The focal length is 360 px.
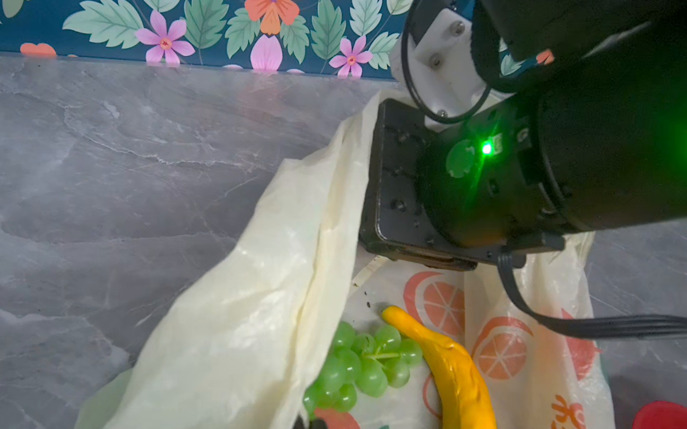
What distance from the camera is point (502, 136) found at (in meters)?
0.136

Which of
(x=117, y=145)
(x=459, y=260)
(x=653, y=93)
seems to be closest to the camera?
(x=653, y=93)

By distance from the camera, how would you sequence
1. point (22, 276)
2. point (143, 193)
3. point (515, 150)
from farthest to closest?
1. point (143, 193)
2. point (22, 276)
3. point (515, 150)

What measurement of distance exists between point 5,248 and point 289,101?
0.298 metres

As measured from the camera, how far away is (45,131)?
289 mm

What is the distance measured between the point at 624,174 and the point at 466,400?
168mm

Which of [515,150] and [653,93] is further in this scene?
[515,150]

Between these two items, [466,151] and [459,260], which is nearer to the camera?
[466,151]

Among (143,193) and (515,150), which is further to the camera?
(143,193)

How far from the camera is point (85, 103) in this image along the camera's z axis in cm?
32.3

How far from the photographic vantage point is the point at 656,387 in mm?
325

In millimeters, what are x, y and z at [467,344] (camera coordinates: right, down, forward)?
(92, 93, 273)

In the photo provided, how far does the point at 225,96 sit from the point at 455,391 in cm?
34.7

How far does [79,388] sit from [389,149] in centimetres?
21.0

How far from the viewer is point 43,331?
7.74 inches

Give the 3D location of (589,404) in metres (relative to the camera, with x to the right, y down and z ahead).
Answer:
(0.138, 0.101, 0.210)

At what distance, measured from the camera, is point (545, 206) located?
13.3 cm

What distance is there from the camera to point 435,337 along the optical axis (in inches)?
10.30

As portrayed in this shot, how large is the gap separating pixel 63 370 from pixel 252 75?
0.349 metres

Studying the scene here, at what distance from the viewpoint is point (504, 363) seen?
9.33 inches

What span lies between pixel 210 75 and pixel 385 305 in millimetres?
315

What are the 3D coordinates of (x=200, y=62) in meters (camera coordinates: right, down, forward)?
(-0.182, -0.178, 0.443)

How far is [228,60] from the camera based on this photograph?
45.4cm
